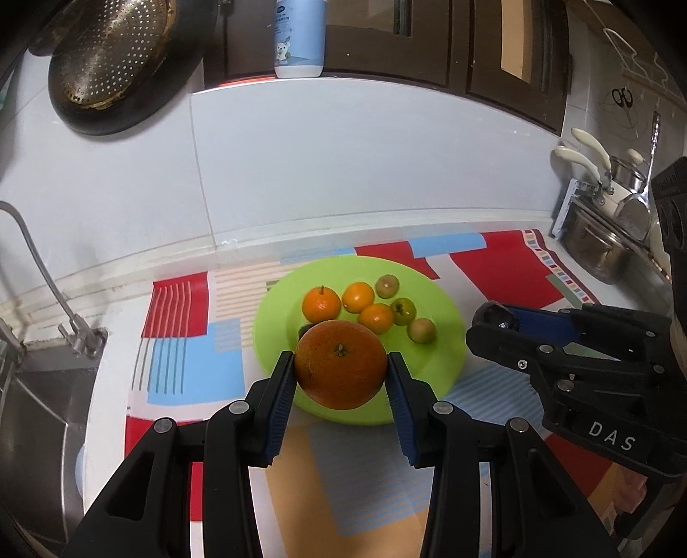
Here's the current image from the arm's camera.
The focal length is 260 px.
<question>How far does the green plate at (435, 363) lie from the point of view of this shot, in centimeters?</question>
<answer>roughly 23.2 centimeters</answer>
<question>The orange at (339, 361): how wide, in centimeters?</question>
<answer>roughly 3.8 centimeters</answer>
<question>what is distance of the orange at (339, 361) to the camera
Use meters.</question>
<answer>roughly 0.098 meters</answer>
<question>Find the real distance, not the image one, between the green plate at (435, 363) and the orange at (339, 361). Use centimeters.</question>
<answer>roughly 16.6 centimeters</answer>
